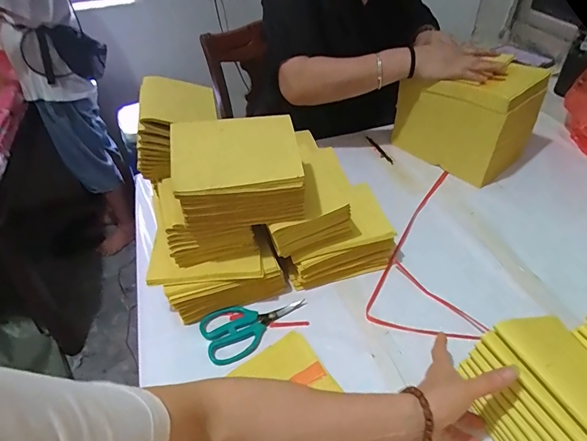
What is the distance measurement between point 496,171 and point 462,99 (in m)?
0.170

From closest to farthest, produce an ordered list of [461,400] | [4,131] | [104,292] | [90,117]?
1. [461,400]
2. [4,131]
3. [90,117]
4. [104,292]

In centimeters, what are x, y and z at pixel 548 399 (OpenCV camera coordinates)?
(25.4, 17.7, 39.4)

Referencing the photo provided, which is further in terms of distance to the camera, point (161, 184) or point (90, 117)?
point (90, 117)

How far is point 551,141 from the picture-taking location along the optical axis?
0.900 m

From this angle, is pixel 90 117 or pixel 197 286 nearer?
pixel 197 286

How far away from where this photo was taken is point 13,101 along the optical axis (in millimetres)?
1434

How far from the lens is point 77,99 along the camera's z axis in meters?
1.449

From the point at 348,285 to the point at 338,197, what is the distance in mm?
145

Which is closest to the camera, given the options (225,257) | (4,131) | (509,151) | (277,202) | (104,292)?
(277,202)

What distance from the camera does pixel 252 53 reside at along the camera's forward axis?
53.24 inches

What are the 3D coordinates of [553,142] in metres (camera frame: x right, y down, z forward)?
(0.590, -0.177, 0.898)

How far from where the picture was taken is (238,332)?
569mm

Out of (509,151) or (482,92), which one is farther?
(509,151)

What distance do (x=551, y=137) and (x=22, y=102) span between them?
1.668 metres

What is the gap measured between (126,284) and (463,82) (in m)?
1.534

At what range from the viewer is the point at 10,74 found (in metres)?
1.613

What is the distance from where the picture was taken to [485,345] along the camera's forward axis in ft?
1.466

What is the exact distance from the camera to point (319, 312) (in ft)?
1.951

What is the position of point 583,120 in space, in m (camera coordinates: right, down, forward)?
(0.625, -0.215, 0.854)

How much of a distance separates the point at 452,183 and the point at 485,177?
64mm

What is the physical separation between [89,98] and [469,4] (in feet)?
4.344

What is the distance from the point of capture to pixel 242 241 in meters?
0.570
